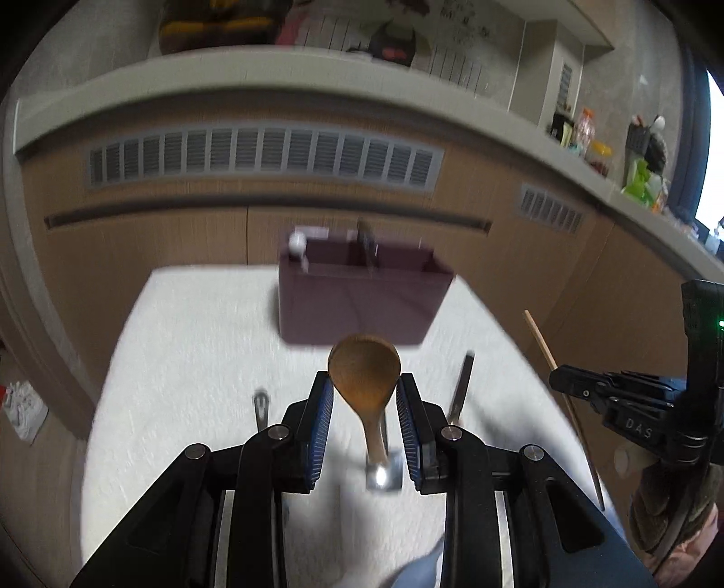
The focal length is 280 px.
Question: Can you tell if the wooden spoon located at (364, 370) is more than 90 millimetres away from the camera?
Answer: yes

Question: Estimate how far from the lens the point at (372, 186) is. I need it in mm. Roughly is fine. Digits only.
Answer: 394

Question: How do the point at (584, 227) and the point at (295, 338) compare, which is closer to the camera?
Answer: point at (295, 338)

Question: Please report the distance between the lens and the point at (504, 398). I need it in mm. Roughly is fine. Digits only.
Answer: 298

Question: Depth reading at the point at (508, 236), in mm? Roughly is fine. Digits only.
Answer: 515

